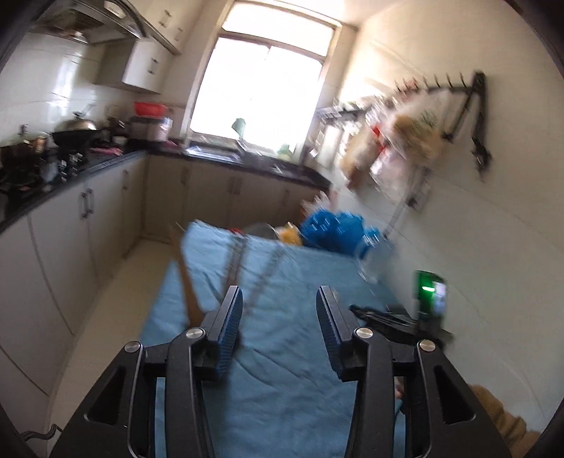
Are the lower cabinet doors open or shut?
shut

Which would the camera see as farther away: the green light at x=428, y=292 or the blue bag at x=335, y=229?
blue bag

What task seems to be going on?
A gripper seems to be handling items on a blue-covered table in a kitchen.

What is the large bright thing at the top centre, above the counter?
window

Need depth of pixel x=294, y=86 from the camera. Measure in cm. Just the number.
176.7

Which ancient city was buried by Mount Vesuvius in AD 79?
Pompeii

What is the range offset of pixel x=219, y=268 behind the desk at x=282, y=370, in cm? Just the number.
20.3

